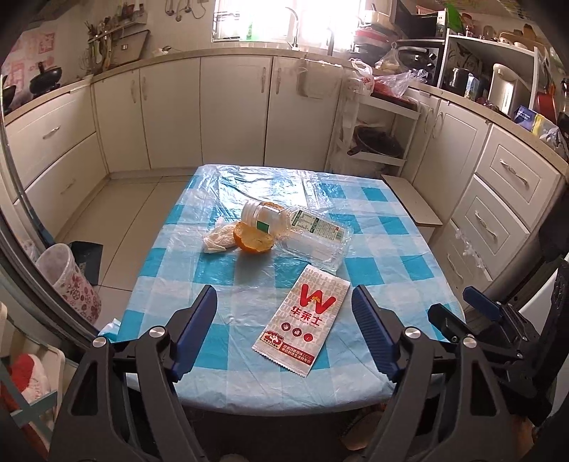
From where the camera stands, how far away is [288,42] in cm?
104.7

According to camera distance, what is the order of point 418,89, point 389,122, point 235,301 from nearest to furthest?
1. point 235,301
2. point 418,89
3. point 389,122

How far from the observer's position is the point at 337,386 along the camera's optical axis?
7.22 inches

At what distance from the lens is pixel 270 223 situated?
30.0cm

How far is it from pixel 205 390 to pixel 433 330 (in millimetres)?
297

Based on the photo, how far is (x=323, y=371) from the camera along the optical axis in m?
0.197

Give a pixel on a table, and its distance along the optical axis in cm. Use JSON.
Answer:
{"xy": [391, 227], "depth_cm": 39.9}

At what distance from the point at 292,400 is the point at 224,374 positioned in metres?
0.073

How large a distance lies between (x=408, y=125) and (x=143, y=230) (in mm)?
1417

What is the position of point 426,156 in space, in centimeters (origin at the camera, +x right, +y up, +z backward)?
(67.9, 35.3, -82.6)

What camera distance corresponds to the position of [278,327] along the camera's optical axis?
23.4 centimetres

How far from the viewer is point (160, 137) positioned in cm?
103.1

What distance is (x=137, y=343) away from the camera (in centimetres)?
6.2

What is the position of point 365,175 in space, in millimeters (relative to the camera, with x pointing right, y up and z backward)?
(435, 296, -1068)

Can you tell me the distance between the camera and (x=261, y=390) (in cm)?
17.6

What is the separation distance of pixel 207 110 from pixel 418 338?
1214mm

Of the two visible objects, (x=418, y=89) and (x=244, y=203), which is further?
(x=418, y=89)

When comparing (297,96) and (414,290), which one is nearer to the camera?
(414,290)
